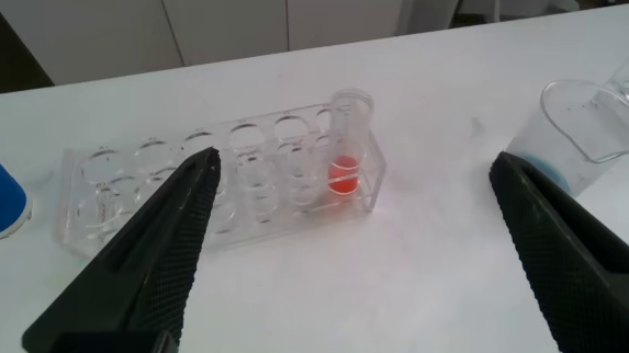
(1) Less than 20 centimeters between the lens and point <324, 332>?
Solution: no
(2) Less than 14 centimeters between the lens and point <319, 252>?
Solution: no
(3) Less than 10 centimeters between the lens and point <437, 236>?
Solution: no
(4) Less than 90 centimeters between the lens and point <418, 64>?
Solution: yes
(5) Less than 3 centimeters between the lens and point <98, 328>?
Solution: no
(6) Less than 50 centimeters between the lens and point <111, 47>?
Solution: no
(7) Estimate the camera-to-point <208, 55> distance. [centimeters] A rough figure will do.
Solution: 132 centimeters
